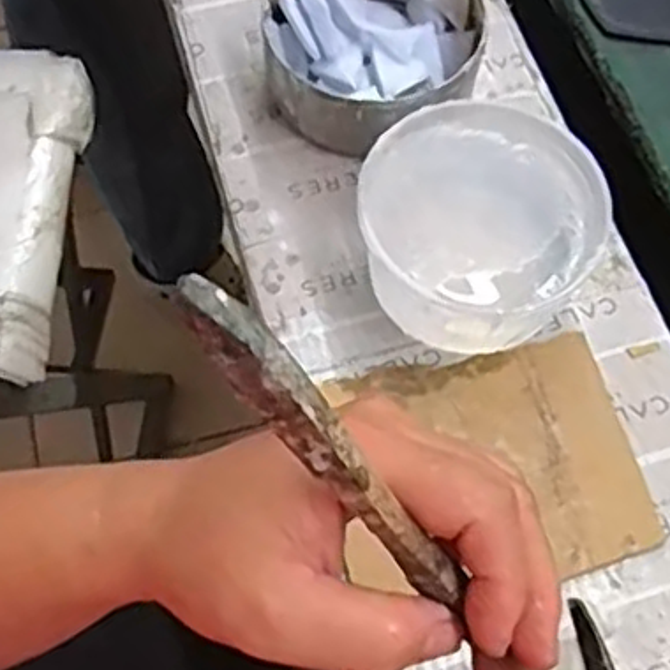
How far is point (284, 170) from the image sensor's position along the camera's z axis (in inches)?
21.48

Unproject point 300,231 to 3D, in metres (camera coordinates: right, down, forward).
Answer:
(-0.018, -0.055, 0.532)

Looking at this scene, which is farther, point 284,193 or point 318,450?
point 284,193

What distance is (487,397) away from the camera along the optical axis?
0.487m

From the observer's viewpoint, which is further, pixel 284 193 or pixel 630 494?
pixel 284 193

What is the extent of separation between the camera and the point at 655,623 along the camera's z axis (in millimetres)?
446

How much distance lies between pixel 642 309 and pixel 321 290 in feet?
0.540

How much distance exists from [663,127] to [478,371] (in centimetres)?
20.6

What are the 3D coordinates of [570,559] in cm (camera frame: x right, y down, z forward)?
(10.5, 10.1, 45.5)

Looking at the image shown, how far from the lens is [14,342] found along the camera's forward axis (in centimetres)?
68.3

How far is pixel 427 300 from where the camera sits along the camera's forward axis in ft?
1.508

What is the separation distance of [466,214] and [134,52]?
0.651 meters

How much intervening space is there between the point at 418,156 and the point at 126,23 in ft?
1.993

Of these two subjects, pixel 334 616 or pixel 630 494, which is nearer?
pixel 334 616

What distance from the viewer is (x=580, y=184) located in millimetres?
488

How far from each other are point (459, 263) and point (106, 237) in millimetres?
968

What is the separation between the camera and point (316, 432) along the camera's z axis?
0.236 meters

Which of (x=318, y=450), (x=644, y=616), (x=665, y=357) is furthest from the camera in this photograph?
(x=665, y=357)

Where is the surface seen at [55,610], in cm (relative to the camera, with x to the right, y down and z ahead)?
(-8.7, 8.6, 31.3)

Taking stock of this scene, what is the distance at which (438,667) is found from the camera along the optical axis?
0.436m

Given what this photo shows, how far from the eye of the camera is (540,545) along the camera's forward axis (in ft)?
0.920

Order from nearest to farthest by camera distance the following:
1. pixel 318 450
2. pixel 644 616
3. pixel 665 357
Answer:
pixel 318 450, pixel 644 616, pixel 665 357

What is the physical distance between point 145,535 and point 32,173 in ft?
1.671
